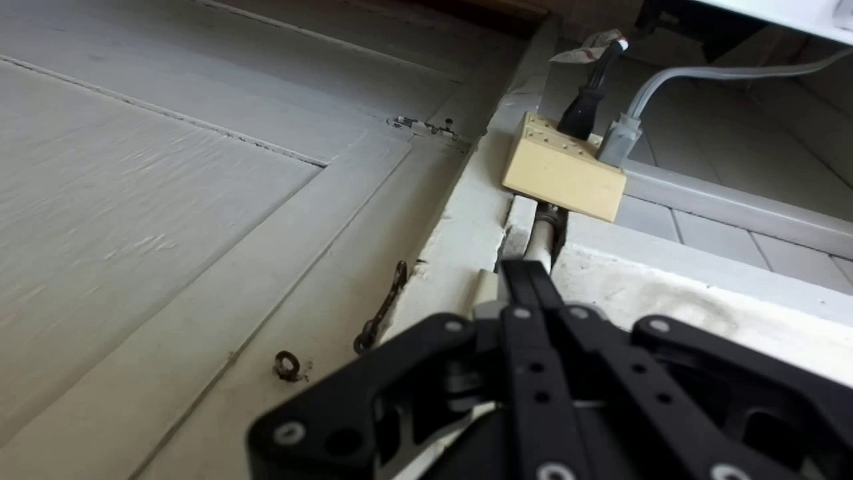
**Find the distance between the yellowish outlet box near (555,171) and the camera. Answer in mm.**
approx. 360 millimeters

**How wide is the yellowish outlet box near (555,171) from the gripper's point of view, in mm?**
approx. 88 millimeters

